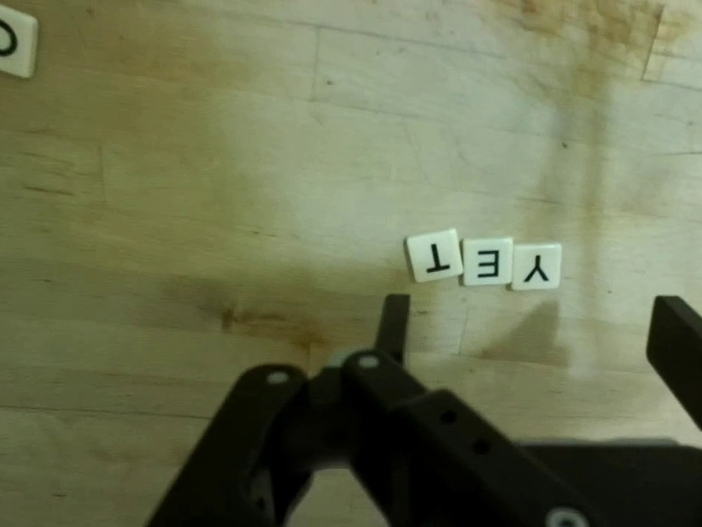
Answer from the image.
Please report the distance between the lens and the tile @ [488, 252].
Depth: 20.7cm.
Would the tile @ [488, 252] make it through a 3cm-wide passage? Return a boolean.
True
